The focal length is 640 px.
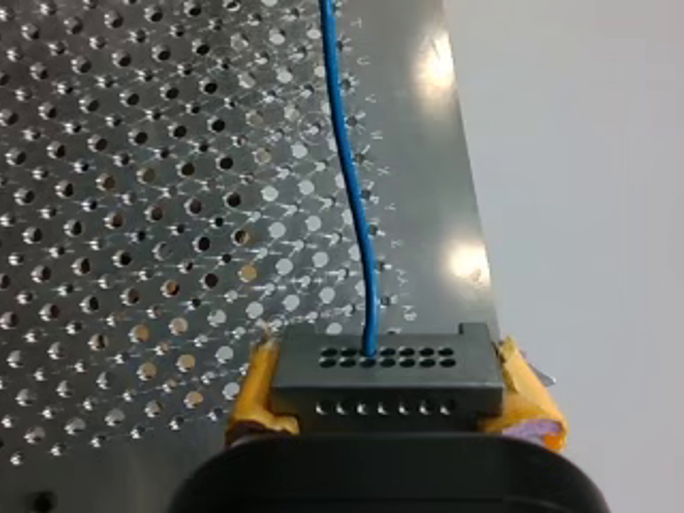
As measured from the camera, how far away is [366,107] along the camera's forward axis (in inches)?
13.85

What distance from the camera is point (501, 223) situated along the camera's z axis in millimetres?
387

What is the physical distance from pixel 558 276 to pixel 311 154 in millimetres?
172

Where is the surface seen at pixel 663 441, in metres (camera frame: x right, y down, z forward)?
(0.210, 0.121, 0.408)

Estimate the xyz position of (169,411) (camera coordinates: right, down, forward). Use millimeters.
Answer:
(-90, 82, 342)

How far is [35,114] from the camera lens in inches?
13.22

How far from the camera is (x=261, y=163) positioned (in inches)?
13.64

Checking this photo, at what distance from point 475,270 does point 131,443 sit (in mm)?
207

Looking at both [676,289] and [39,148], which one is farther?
[676,289]

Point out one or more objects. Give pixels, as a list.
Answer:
- cable [349,169]
- black connector [385,372]

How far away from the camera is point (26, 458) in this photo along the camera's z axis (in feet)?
1.103

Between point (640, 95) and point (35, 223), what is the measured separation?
0.356 meters

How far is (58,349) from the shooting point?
0.340m

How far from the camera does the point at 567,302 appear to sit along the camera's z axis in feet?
1.296

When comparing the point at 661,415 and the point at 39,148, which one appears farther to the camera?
the point at 661,415

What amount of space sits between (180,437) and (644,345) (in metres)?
0.288

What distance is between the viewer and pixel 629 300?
40.0 cm
